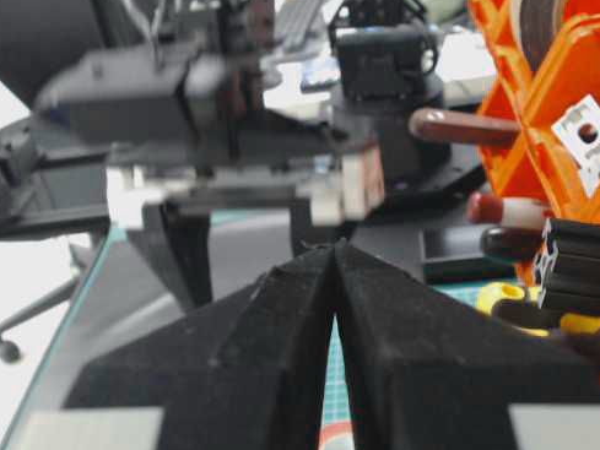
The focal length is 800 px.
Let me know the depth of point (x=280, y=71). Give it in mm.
~1136 mm.

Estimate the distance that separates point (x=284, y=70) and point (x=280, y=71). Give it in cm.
~0.6 cm.

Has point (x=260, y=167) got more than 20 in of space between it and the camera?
Nope.

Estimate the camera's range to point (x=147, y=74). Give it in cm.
~30.6 cm.

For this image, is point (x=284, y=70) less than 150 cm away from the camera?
Yep.

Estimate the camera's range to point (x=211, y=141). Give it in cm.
~32.4 cm.

